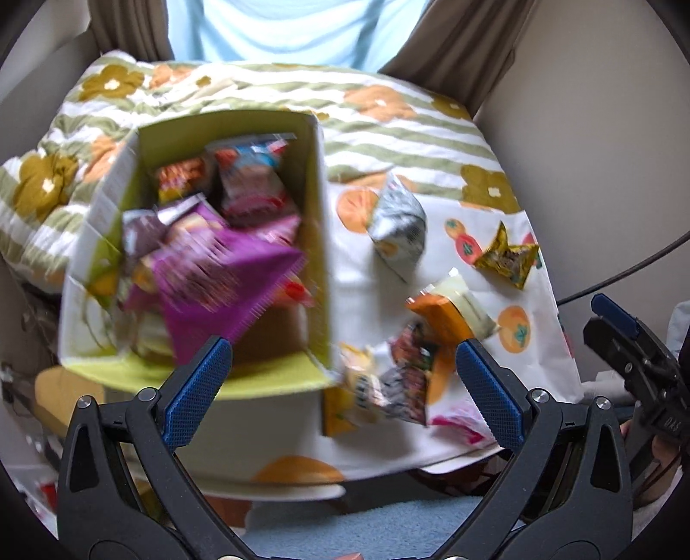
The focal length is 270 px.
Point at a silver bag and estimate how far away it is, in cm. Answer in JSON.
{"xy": [397, 225], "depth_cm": 29.8}
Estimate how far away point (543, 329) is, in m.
0.354
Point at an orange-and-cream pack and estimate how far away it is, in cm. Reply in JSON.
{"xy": [448, 310], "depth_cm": 29.9}
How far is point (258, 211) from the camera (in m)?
0.308
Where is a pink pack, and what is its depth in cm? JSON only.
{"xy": [456, 424], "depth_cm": 26.0}
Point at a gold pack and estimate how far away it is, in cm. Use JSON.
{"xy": [509, 255], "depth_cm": 36.7}
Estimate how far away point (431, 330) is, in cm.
32.8
